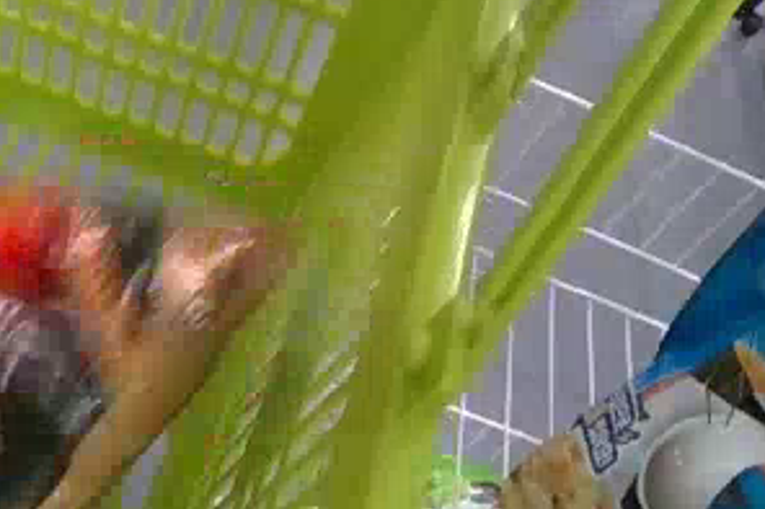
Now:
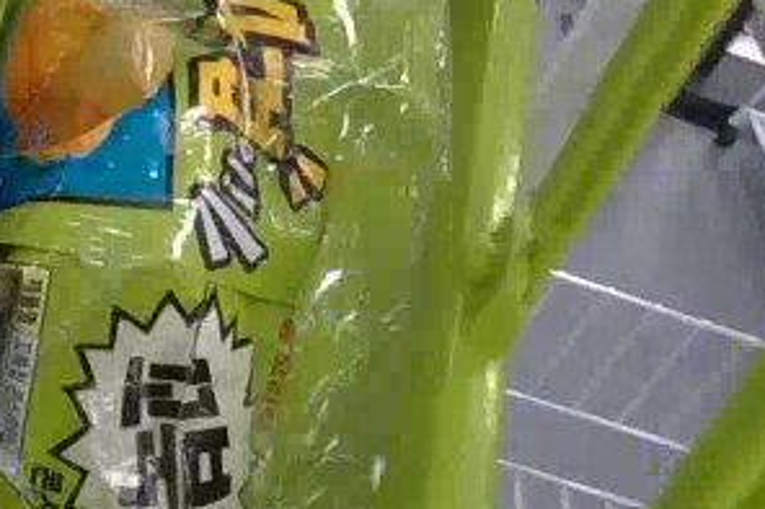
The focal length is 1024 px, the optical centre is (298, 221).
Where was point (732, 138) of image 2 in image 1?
[757, 26]
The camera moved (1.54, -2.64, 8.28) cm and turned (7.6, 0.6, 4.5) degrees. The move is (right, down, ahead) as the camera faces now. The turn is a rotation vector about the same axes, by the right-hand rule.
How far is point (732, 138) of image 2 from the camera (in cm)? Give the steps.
Match in image 1: (757, 26)
Lens distortion: small
Corrected for the turn = (757, 26) rotated by (-7.6, -0.6, -4.5) degrees = (725, 131)
Shift in x = 725 - 732 = -7 px, too small to triangulate
Depth by eye ≈ 227.9 cm
